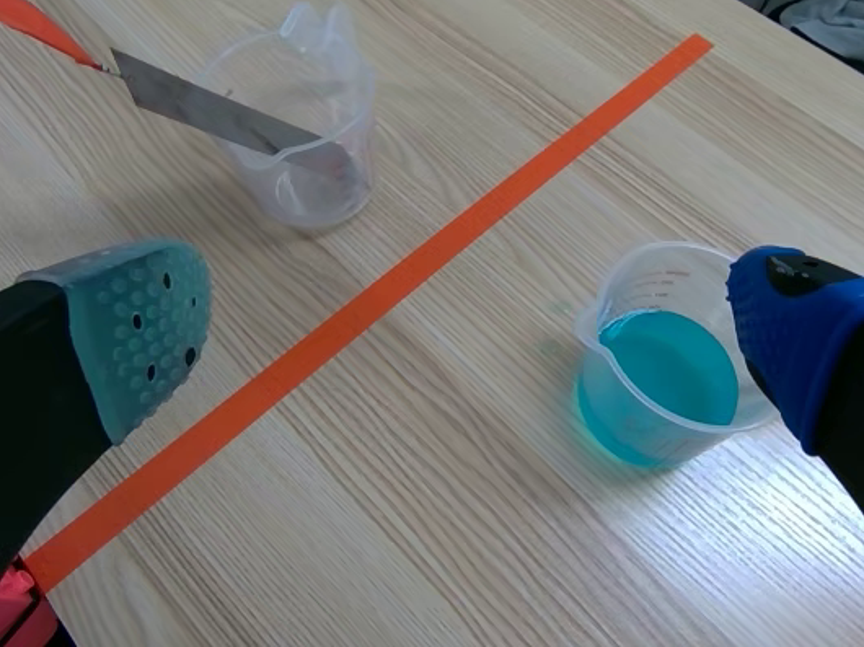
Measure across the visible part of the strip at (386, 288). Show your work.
Real span: about 52.7 cm
Endpoints: (34, 577), (695, 36)
Span in pixels = sqrt((695 - 34)^2 + (577 - 36)^2) = 854 px
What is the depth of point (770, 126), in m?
0.463
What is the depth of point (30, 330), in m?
0.078
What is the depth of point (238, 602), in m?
0.288
